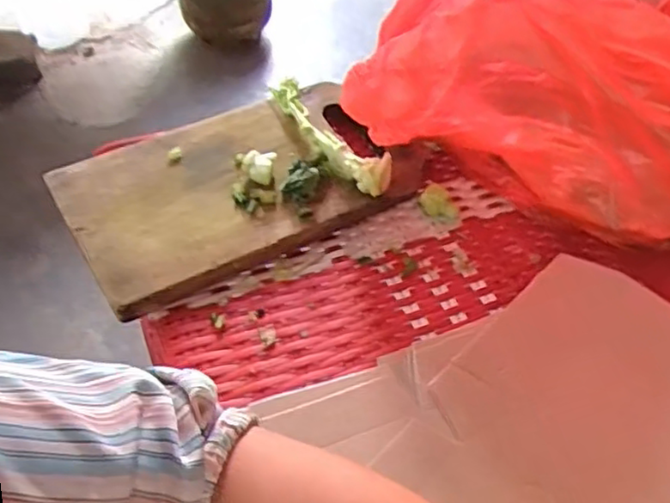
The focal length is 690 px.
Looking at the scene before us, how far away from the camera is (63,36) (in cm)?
170.8

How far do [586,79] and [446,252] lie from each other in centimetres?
15.8

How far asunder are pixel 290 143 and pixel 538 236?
212 millimetres

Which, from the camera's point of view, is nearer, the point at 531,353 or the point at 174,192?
the point at 531,353

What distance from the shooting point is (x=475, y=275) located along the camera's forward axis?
513mm

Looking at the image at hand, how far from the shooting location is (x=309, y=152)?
554mm

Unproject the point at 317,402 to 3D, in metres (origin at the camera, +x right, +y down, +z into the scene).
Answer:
(-0.011, 0.093, 0.425)

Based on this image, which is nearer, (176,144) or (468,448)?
(468,448)

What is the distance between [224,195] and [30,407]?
279 millimetres

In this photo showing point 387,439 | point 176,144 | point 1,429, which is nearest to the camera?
point 1,429

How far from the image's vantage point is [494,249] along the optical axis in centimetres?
53.0

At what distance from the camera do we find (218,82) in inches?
67.53

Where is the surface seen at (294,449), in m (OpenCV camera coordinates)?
(-0.018, 0.090, 0.312)

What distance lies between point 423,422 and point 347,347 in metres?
0.07

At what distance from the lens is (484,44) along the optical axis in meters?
0.47

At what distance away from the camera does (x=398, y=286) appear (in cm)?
50.3

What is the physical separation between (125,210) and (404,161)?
0.22 metres

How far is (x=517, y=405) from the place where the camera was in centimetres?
43.2

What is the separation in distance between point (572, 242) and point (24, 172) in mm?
1089

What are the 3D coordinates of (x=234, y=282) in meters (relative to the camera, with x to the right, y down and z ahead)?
(-0.072, 0.022, 0.490)

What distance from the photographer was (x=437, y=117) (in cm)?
50.1

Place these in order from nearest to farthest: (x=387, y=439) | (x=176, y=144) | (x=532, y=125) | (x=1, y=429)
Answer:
1. (x=1, y=429)
2. (x=387, y=439)
3. (x=532, y=125)
4. (x=176, y=144)

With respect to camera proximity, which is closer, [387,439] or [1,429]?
[1,429]
